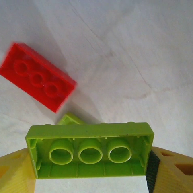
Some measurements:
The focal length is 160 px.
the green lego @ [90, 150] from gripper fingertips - 0.5 centimetres.
